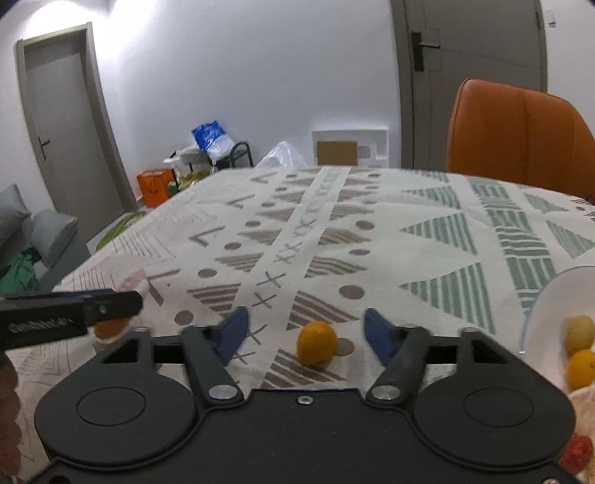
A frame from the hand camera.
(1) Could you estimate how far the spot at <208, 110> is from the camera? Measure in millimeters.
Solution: Maybe 1744 mm.
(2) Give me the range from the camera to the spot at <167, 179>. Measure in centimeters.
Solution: It's 207.9 cm away.
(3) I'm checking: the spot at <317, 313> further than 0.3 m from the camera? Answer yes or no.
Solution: no
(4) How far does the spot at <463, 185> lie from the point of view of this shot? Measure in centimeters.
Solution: That's 33.1 cm.
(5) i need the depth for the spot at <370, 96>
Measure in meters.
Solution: Approximately 1.360 m.
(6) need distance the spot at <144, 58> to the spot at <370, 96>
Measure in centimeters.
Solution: They're about 183.6 cm apart.
